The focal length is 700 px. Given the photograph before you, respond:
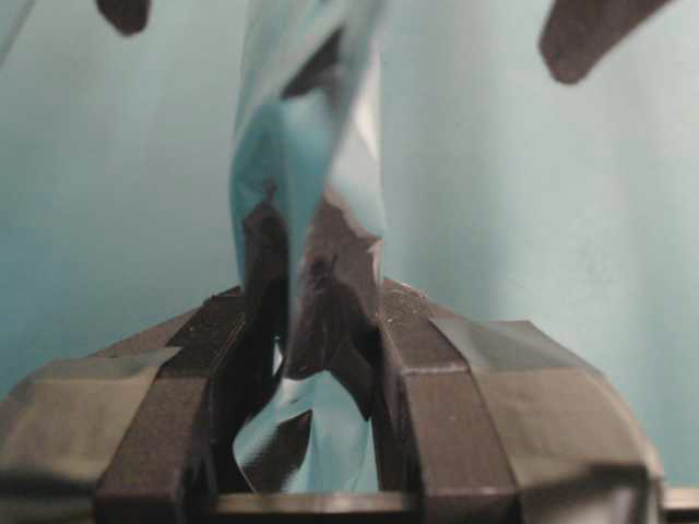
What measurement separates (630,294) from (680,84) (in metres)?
0.10

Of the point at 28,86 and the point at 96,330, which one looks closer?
the point at 96,330

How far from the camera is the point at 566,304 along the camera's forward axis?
18.0 cm

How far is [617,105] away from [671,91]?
2.4 centimetres

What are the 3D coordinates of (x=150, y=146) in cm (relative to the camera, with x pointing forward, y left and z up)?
(20.0, 5.4, 3.2)

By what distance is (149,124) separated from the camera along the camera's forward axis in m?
0.20

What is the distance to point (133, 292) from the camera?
170mm

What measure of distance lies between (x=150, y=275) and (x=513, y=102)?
5.11 inches

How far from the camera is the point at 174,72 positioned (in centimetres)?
22.1

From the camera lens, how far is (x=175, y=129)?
0.21 m

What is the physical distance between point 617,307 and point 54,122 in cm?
16.6

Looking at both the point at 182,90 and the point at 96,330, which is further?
the point at 182,90

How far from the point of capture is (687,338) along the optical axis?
17.7cm

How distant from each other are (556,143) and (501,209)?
0.121 feet

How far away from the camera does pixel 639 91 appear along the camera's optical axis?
0.24 m

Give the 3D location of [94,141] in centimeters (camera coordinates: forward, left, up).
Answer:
(20.0, 7.0, 3.4)

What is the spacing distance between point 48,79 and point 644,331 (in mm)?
188

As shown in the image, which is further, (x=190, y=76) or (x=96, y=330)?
(x=190, y=76)

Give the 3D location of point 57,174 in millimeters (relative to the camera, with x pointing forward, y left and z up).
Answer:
(191, 77, 23)

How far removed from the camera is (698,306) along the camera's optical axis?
18.4cm

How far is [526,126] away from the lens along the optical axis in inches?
8.66
